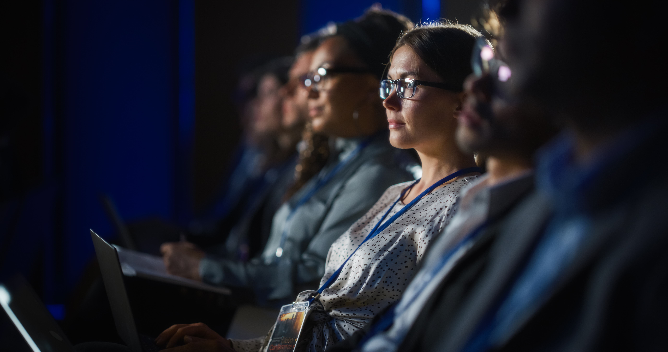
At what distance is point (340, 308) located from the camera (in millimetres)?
1155

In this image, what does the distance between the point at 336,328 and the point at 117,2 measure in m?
3.99

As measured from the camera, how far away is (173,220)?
479 cm

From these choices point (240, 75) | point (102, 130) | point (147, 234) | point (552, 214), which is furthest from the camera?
point (240, 75)

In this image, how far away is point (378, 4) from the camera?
2658 millimetres

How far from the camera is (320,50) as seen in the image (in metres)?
1.89

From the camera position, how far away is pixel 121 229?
2074 mm

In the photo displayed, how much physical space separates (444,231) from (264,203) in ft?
7.20

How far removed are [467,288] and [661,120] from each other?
0.33m

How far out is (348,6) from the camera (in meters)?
3.13

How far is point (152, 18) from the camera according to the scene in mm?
4438

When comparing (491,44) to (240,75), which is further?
(240,75)

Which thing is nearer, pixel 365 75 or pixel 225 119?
pixel 365 75

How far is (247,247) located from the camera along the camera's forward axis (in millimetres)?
2701

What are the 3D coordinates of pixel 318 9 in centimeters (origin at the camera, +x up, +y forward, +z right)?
(124, 372, -11)

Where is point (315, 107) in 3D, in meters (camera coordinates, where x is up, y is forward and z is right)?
(0.26, 1.89, -0.07)

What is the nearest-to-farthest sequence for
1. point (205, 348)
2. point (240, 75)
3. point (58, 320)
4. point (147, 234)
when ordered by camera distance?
1. point (205, 348)
2. point (58, 320)
3. point (147, 234)
4. point (240, 75)

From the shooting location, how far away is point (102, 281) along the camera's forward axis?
1556 mm

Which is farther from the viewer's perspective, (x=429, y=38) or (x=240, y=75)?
(x=240, y=75)

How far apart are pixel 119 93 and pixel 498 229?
412 cm

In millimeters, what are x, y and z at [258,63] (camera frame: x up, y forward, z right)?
(959, 4238, -644)

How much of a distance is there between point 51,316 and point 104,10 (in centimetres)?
365

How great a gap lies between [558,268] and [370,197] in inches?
39.4
